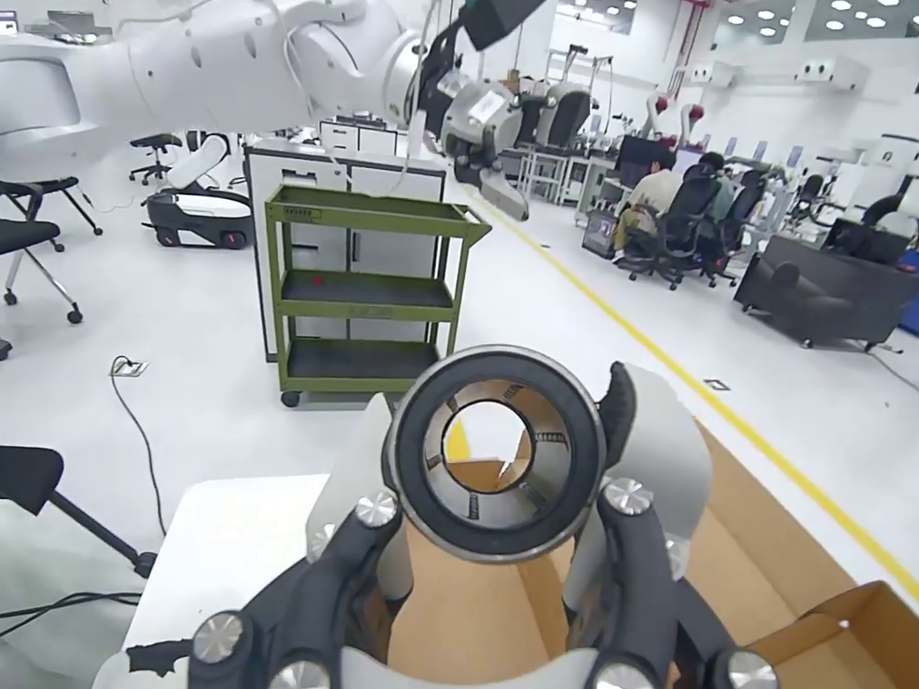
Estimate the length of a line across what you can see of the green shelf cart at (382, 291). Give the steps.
Real span ≈ 67.8 cm
Edges: (376, 197), (389, 391)
Apparent span = √((389 − 376)² + (391 − 197)²) = 194 px
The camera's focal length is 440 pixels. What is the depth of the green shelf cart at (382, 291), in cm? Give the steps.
Depth = focal length × real span ÷ apparent span = 440 × 67.8 ÷ 194 = 153.8 cm
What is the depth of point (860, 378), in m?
2.59
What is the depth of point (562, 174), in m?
5.02
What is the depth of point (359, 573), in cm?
7.9
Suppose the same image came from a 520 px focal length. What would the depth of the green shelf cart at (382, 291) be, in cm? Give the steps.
Depth = focal length × real span ÷ apparent span = 520 × 67.8 ÷ 194 = 181.7 cm
